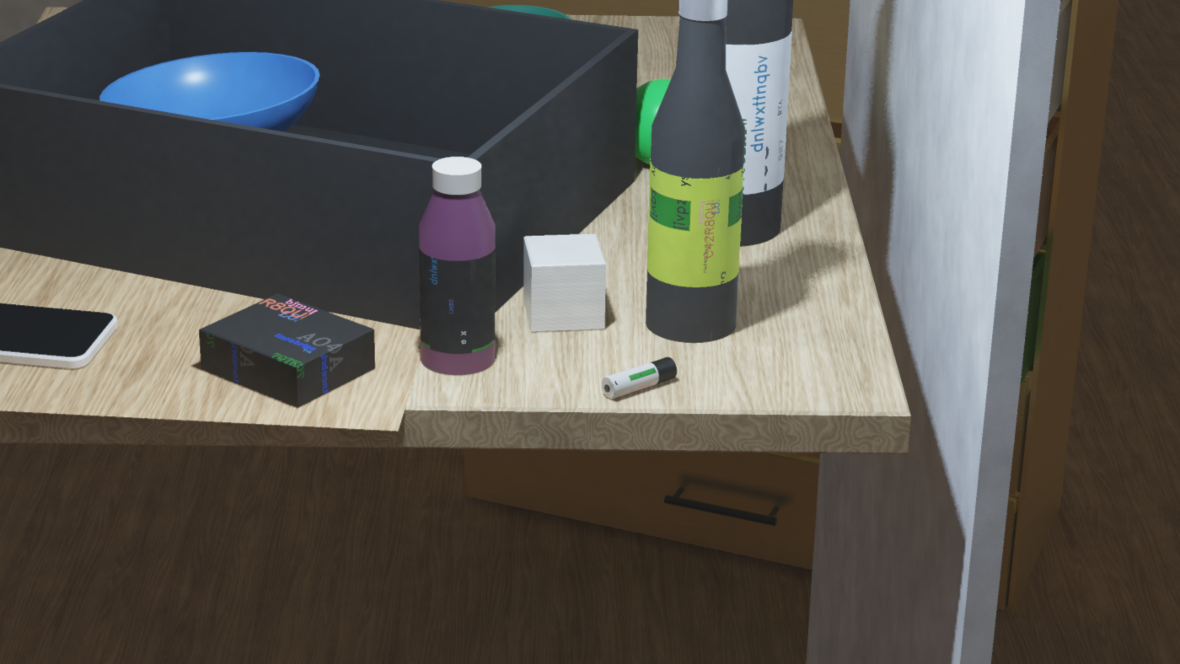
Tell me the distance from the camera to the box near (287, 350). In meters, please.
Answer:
1.52 meters.
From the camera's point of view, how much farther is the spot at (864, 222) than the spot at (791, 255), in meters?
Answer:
0.37 meters.
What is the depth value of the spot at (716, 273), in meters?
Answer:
1.58 meters.
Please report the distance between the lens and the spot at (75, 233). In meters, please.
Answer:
1.69 meters.
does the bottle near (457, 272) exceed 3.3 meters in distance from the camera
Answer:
No.
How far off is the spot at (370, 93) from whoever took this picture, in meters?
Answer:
1.90 meters.
